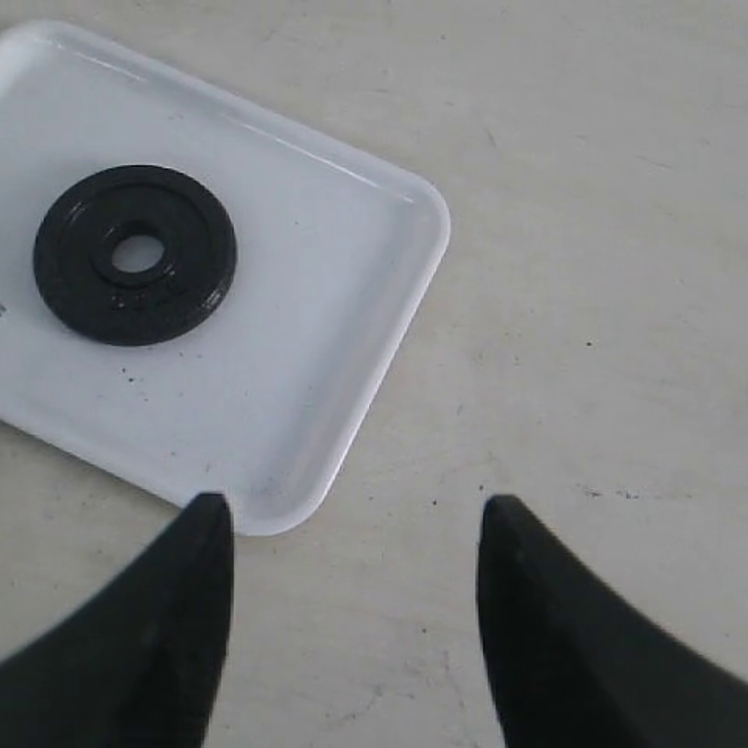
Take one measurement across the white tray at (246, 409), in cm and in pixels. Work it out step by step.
True size ≈ 19.5 cm
Opposite edges: (51, 441), (221, 91)
Size in pixels = √((221 − 51)² + (441 − 91)²) = 389 px
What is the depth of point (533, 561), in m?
0.094
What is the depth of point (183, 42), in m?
0.421
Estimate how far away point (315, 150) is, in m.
0.395
